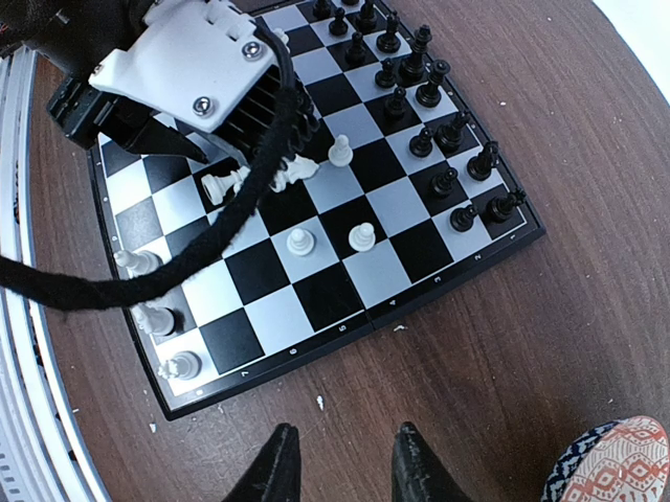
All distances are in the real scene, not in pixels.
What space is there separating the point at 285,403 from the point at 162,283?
15.8 cm

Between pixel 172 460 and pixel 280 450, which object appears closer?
pixel 280 450

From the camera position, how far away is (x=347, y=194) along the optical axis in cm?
22.1

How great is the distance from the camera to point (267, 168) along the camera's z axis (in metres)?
0.089

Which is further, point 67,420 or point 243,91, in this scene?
point 67,420

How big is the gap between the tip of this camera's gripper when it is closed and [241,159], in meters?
0.095

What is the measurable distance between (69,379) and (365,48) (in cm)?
34.1

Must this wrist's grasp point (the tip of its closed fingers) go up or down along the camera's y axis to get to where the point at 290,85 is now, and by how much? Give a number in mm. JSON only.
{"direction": "up", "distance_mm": 106}

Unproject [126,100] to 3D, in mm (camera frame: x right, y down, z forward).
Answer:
(-94, -65, 128)

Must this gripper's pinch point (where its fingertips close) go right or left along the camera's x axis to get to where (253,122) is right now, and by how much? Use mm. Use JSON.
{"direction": "left", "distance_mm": 30}

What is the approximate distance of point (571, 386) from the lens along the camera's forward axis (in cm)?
21.5

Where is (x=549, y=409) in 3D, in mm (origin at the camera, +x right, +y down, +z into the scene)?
(153, 118, 211)

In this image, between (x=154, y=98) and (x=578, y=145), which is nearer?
(x=154, y=98)

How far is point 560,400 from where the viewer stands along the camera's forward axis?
0.213 m

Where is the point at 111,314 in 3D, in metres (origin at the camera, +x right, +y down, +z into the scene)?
(-0.161, 0.046, 0.212)

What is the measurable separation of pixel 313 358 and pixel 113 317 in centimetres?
14.4

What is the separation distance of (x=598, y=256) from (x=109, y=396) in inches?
15.30

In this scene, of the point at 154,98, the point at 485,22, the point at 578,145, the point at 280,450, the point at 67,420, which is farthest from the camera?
the point at 485,22

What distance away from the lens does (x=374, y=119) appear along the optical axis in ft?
0.769

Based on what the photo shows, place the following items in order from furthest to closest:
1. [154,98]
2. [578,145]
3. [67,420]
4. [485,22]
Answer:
[485,22] > [578,145] > [67,420] > [154,98]

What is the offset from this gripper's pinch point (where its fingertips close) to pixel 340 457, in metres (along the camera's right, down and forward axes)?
(-0.001, 0.079, 0.108)

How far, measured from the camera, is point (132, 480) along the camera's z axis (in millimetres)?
185

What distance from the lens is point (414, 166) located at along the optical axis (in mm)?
228

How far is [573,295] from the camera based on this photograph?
0.231 m

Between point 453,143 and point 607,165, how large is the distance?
0.576ft

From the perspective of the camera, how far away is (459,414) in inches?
8.23

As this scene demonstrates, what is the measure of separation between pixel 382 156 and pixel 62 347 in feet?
0.897
